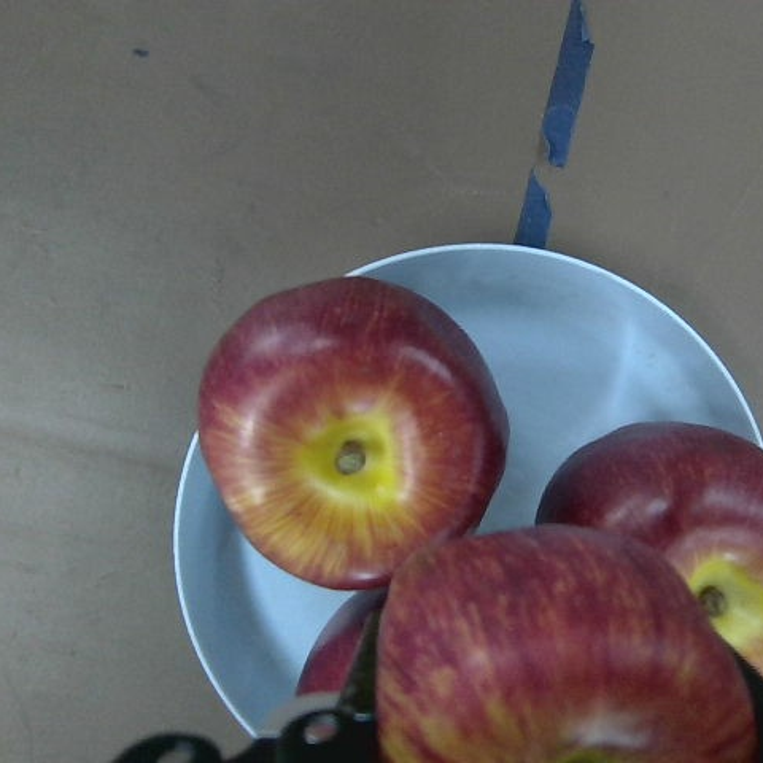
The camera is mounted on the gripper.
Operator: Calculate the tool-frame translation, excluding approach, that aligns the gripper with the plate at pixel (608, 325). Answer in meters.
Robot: 0.03 right, 0.07 up
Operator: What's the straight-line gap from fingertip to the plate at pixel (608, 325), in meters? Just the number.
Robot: 0.11
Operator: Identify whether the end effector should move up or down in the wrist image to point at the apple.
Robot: up
